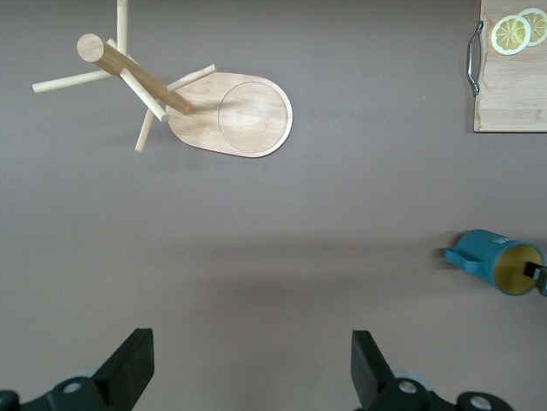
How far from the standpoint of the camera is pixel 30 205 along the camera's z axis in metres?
0.614

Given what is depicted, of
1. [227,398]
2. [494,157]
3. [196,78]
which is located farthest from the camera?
[227,398]

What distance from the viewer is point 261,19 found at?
0.569 metres

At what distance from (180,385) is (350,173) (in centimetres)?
51.4

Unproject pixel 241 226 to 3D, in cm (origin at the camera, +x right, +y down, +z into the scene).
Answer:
(-5.7, 3.8, 60.6)

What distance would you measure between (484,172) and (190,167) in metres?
0.516

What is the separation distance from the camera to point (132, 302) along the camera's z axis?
628mm

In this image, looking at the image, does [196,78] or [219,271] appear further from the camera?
[219,271]

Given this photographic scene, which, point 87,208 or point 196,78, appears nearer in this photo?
point 196,78

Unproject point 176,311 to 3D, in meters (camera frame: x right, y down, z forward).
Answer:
(-0.181, 0.198, 0.627)

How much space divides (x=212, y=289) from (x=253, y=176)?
221 mm

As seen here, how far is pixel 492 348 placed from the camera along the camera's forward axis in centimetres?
61.5

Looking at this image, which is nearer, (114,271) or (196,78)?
(196,78)

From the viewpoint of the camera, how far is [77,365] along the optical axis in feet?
2.114

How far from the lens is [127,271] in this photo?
622mm

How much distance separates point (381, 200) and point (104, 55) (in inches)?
18.37

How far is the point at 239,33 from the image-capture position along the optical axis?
572mm

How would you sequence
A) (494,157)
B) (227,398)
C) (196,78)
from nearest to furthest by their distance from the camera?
(196,78)
(494,157)
(227,398)

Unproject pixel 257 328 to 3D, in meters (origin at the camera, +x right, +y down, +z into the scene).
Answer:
(-0.030, 0.230, 0.625)

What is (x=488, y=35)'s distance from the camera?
545 mm

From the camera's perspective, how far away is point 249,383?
63.7 centimetres

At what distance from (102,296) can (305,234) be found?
39.7 centimetres

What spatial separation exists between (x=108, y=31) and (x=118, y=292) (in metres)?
0.464
